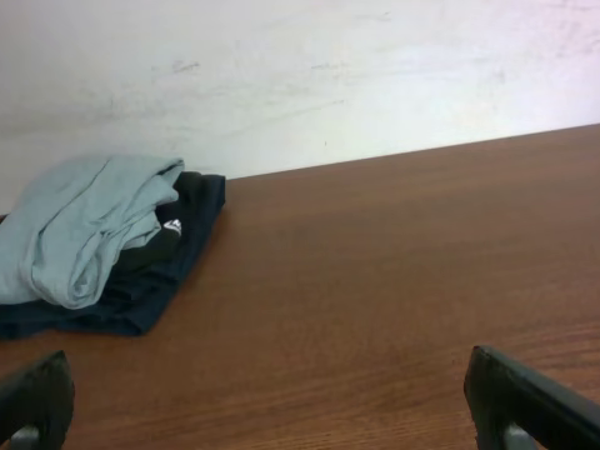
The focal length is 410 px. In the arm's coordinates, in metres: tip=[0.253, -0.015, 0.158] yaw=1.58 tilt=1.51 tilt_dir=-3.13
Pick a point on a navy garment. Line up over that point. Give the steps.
Navy garment: pixel (141, 286)
Where the gripper would land: below the picture
Error right in the picture ≈ -0.134 m
Error up in the picture ≈ 0.227 m
Picture right, in the arm's axes = (cos(yaw), sin(yaw)) = (cos(1.58), sin(1.58)) = (-0.009, 1.000)
Picture up, in the arm's axes = (-sin(yaw), cos(yaw)) = (-1.000, -0.009)
Move = error right * picture right + error up * picture up = -0.134 * (-0.009, 1.000) + 0.227 * (-1.000, -0.009) = (-0.226, -0.136) m
Goal = tip + move = (0.253, -0.015) + (-0.226, -0.136) = (0.027, -0.151) m
Distance to move = sqrt((-0.226)^2 + (-0.136)^2) = 0.264 m
Lined up already (within 0.02 m)? 0.264 >= 0.02, so no
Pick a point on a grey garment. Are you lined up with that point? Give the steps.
Grey garment: pixel (80, 218)
Where the gripper would land: below the picture
Error right in the picture ≈ -0.193 m
Error up in the picture ≈ 0.275 m
Picture right, in the arm's axes = (cos(yaw), sin(yaw)) = (cos(1.58), sin(1.58)) = (-0.009, 1.000)
Picture up, in the arm's axes = (-sin(yaw), cos(yaw)) = (-1.000, -0.009)
Move = error right * picture right + error up * picture up = -0.193 * (-0.009, 1.000) + 0.275 * (-1.000, -0.009) = (-0.273, -0.195) m
Goal = tip + move = (0.253, -0.015) + (-0.273, -0.195) = (-0.020, -0.210) m
Distance to move = sqrt((-0.273)^2 + (-0.195)^2) = 0.335 m
Lined up (within 0.02 m)? 0.335 >= 0.02, so no
